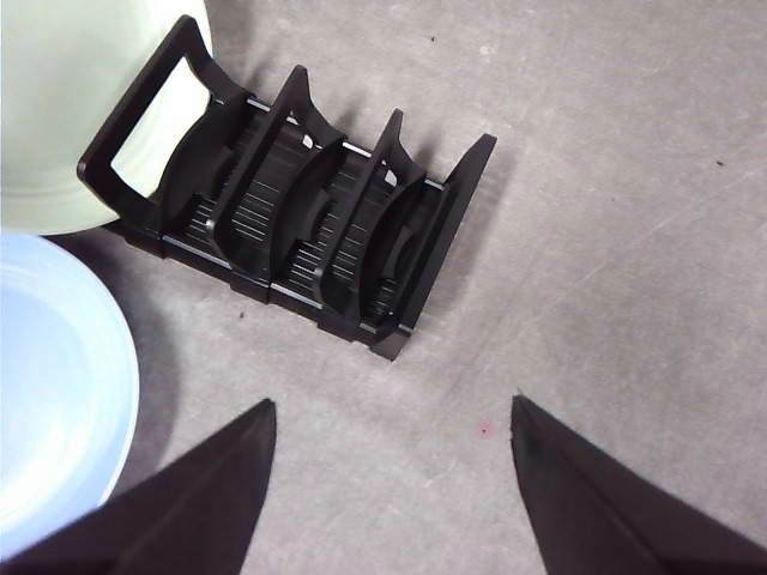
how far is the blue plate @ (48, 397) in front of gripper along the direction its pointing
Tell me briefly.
14.9 cm along the approach axis.
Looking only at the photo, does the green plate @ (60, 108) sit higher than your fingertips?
Yes.
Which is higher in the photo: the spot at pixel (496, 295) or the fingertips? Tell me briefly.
In the photo, the spot at pixel (496, 295) appears higher than the fingertips.
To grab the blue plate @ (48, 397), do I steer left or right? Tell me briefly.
Left for the blue plate @ (48, 397).
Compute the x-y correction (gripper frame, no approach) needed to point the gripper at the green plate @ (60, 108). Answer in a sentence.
It's 18.6 cm to the left and 5.5 cm up in the gripper's frame.
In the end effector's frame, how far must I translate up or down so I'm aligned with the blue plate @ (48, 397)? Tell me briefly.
You'd move 9.1 cm down.
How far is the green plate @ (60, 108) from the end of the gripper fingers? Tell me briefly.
28.9 cm, roughly.
